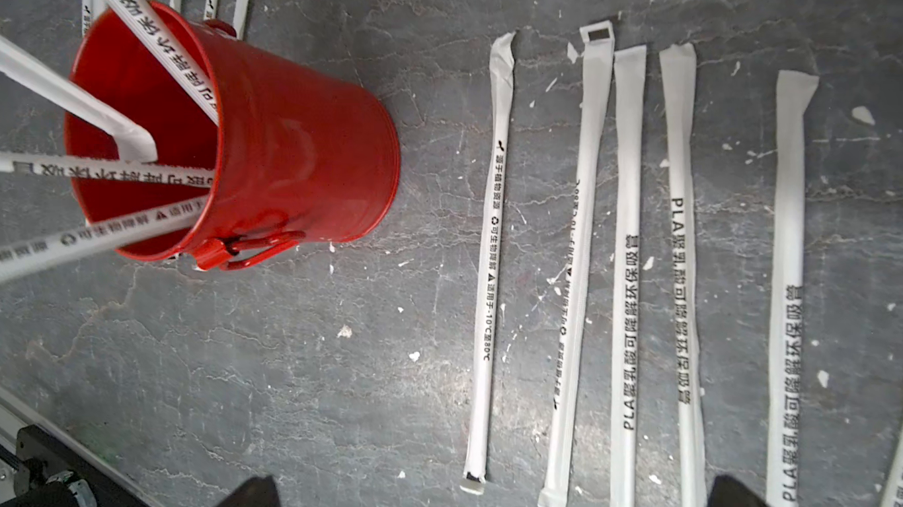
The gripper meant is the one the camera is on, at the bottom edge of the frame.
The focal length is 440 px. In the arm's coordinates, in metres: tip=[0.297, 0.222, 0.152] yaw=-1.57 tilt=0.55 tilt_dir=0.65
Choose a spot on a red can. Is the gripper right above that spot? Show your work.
Red can: pixel (299, 149)
Where the gripper would land: (599, 342)
Error right in the image ~ -0.117 m
Error up in the image ~ 0.085 m
Image right, in the arm's axes = (cos(yaw), sin(yaw)) = (cos(-1.57), sin(-1.57)) = (0.001, -1.000)
Image up, in the arm's axes = (-sin(yaw), cos(yaw)) = (1.000, 0.001)
Move = error right * image right + error up * image up = -0.117 * (0.001, -1.000) + 0.085 * (1.000, 0.001) = (0.085, 0.117) m
Goal = tip + move = (0.297, 0.222) + (0.085, 0.117) = (0.382, 0.339) m
Length of the move = sqrt(0.085**2 + 0.117**2) = 0.145 m
Lined up (within 0.02 m)? 0.145 >= 0.02, so no
